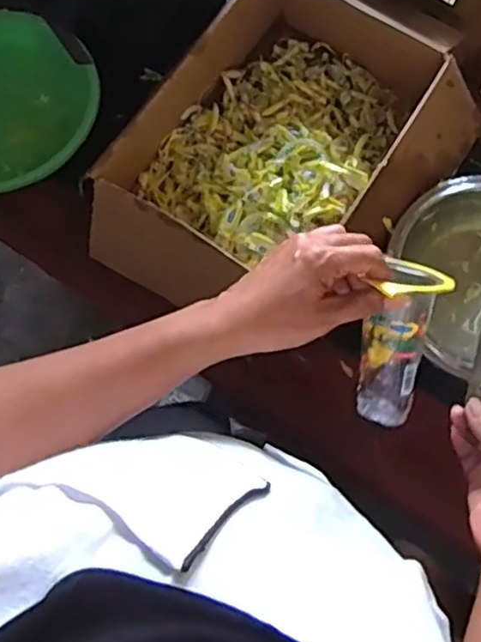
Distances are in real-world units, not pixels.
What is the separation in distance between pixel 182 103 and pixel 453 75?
31.3cm

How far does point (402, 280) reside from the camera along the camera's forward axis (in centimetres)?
44.8

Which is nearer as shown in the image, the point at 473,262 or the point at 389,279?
the point at 389,279

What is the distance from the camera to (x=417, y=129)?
0.656m

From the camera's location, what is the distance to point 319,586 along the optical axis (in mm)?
295

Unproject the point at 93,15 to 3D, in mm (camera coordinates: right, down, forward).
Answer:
(-183, -380, 780)

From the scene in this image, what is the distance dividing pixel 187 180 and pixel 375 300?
1.241 ft

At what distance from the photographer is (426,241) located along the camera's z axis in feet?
2.348

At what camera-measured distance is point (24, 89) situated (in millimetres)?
774

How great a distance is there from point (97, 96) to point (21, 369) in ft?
1.330

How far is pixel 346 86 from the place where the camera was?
776 millimetres

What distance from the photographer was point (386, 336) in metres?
0.472

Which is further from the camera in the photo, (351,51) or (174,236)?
(351,51)

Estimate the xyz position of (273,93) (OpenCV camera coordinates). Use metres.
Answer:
(0.041, -0.283, 0.771)

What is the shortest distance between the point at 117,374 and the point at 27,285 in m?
1.175

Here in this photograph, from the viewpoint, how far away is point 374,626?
29.0 centimetres

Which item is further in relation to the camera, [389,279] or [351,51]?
[351,51]

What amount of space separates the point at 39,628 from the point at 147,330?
24.0cm

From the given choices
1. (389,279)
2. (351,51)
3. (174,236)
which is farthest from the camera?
(351,51)

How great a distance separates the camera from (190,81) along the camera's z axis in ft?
2.386

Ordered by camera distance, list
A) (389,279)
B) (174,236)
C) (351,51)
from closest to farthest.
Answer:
(389,279) < (174,236) < (351,51)

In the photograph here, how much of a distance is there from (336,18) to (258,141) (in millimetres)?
189

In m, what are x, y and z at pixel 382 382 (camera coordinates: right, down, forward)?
(0.113, 0.046, 0.517)
